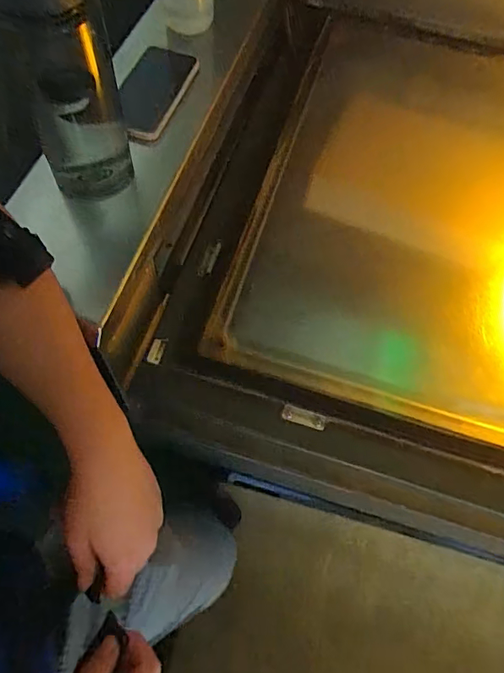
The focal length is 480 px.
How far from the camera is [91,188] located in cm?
51.8

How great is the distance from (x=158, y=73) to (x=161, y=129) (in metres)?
0.116

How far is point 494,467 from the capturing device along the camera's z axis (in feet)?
1.792

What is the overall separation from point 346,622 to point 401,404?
2.564ft

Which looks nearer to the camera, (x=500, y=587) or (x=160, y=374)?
(x=160, y=374)

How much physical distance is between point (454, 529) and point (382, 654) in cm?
33.2

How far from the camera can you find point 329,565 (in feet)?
3.798

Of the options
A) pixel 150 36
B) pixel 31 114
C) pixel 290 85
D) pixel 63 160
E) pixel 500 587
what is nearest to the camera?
pixel 31 114

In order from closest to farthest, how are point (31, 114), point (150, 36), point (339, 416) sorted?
1. point (31, 114)
2. point (339, 416)
3. point (150, 36)

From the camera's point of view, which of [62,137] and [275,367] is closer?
[62,137]

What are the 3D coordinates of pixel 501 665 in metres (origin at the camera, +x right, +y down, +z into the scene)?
(0.556, 0.731, 1.129)

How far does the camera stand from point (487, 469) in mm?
546

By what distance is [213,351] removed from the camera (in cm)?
57.3

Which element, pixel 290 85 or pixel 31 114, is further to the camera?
pixel 290 85

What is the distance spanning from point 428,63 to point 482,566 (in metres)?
1.144

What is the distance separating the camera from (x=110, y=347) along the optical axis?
52.2 centimetres

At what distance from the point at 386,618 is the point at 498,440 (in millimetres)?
764

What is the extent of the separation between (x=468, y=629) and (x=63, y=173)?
127.6cm

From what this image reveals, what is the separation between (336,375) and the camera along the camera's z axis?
1.890 feet

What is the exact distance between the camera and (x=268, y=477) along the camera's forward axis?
1235mm

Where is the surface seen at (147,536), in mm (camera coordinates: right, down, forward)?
(-89, 168, 412)

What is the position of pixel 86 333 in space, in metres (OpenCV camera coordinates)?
(-0.159, -0.004, 0.455)

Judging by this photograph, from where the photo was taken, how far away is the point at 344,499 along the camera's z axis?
1.235 m
